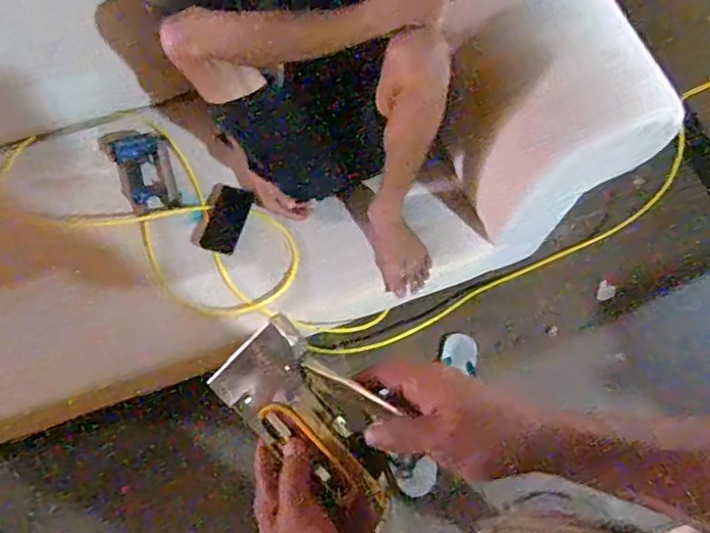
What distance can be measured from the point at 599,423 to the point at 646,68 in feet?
2.776

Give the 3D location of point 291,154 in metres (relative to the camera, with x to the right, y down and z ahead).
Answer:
(-0.137, -0.240, 1.242)

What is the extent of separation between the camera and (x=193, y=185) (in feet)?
4.395

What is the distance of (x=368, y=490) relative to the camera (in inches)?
17.34

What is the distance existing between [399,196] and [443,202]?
10.0cm

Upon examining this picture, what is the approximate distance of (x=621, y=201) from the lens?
1465mm

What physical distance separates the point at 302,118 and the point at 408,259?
0.373 metres

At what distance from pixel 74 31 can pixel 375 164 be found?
2.460 ft

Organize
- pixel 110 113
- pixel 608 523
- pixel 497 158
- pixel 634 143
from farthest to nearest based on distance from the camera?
pixel 110 113, pixel 497 158, pixel 634 143, pixel 608 523

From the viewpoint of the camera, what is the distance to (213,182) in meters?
1.343

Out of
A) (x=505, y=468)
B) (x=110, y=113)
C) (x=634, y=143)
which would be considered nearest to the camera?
(x=505, y=468)

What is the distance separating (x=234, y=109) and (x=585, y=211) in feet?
3.032

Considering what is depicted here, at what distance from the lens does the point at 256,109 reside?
1192 mm

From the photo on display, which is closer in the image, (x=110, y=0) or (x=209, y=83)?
(x=209, y=83)

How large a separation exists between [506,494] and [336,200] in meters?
0.914

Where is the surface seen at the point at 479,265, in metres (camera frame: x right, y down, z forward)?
(0.270, -0.001, 1.250)

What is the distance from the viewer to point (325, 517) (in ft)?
1.420

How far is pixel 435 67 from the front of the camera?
103.9 cm

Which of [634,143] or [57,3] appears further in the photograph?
[57,3]

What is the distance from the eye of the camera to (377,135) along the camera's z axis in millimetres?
1188

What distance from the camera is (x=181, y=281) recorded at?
1.261 m

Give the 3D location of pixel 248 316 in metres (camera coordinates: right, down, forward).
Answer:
(-0.225, 0.104, 1.224)

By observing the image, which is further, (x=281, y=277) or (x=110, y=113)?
(x=110, y=113)
